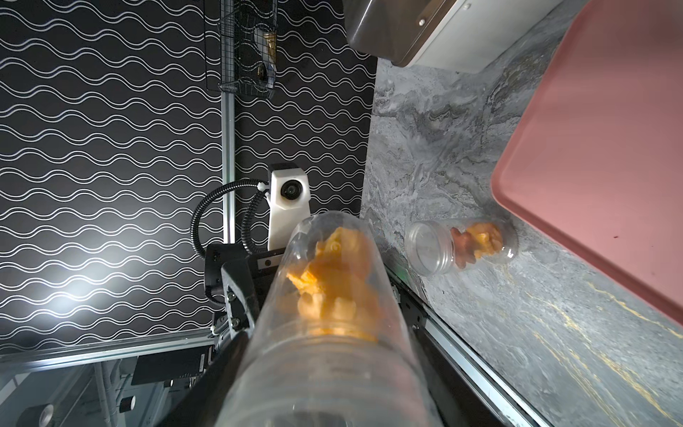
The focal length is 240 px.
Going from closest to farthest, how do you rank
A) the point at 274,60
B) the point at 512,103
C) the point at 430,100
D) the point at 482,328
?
1. the point at 512,103
2. the point at 482,328
3. the point at 430,100
4. the point at 274,60

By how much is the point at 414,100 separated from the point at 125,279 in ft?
2.725

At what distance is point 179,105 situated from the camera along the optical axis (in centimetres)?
58.3

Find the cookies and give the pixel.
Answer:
[333, 284]

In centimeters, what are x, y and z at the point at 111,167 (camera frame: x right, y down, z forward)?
(-52.2, -9.1, 56.8)

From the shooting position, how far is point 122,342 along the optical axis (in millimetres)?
662

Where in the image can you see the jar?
[325, 355]

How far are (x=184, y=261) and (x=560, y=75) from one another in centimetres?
82.4

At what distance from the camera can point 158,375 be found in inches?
29.74

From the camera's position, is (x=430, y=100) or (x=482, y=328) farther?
(x=430, y=100)

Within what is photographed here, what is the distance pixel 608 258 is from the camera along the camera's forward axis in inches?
8.94

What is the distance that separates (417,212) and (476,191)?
0.140m

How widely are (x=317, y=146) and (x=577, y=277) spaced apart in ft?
2.015

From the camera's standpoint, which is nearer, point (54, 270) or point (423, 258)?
point (423, 258)

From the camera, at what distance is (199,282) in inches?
27.38

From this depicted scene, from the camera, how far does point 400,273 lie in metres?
0.550

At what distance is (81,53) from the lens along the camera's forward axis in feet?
1.673

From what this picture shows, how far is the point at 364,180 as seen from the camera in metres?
0.720

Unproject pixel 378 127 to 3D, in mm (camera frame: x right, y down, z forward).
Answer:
(129, -207, 649)
